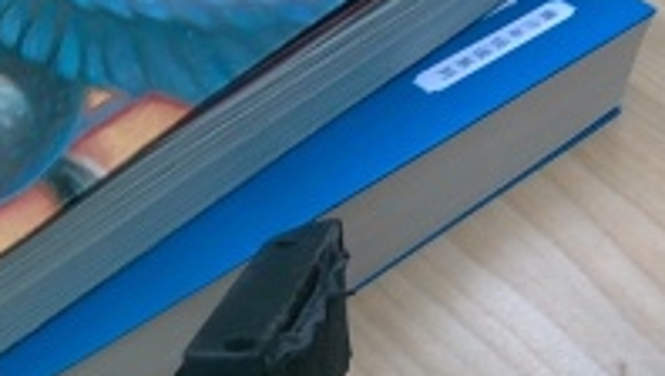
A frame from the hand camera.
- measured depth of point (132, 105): 5.2 in
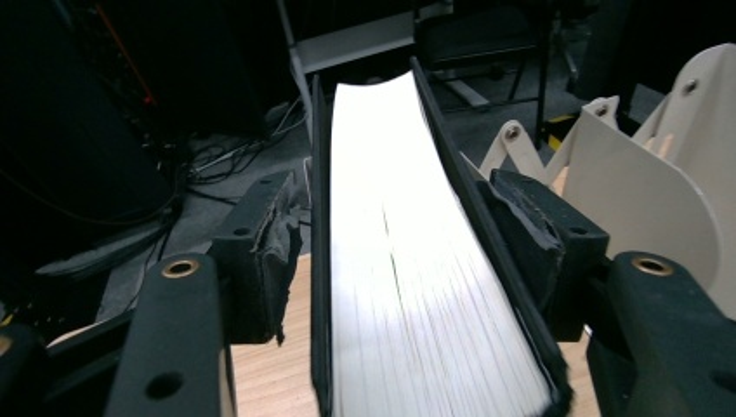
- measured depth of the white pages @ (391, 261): 3.4 in
